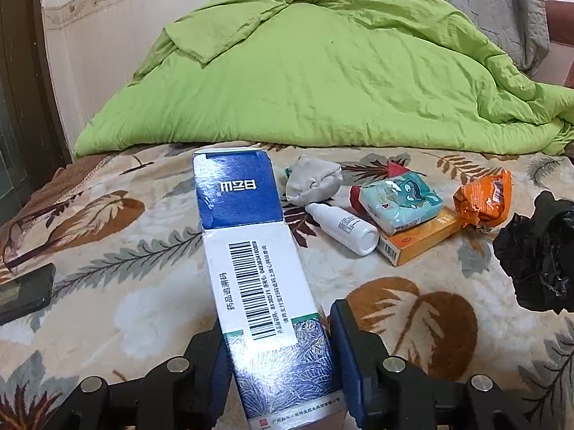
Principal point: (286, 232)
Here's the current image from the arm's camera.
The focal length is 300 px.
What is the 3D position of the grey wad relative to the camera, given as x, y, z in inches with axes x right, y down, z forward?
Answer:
1.0, -1.9, 12.2
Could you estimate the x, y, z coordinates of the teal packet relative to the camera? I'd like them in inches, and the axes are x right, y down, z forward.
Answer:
4.1, -1.2, 10.3
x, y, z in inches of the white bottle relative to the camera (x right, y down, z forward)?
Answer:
2.0, -0.1, 10.5
